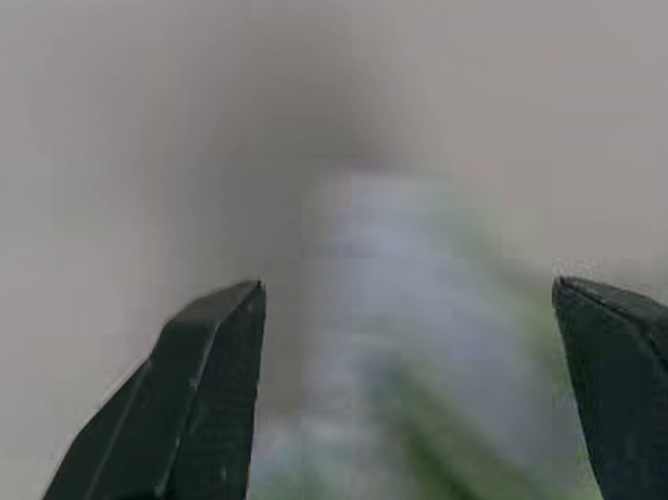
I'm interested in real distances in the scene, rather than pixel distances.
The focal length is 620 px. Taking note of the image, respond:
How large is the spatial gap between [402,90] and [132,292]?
0.092 meters

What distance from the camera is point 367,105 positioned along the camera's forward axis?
16.7cm

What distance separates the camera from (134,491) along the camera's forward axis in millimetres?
60

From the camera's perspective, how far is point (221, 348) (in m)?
0.078

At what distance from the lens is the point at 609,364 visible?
0.270 feet

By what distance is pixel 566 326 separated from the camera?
100 millimetres

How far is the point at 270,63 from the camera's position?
16.2 centimetres

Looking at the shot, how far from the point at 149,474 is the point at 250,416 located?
3.0 centimetres

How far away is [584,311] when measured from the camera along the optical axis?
92mm

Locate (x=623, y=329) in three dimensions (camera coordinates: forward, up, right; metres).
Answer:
(0.078, -0.010, 0.037)

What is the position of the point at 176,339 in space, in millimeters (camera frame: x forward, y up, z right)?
(75, -11, -19)

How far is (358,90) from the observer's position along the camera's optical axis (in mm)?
168

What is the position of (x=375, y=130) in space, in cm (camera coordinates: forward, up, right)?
(16.4, 3.2, 1.1)

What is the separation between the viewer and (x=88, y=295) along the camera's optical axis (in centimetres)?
12.9
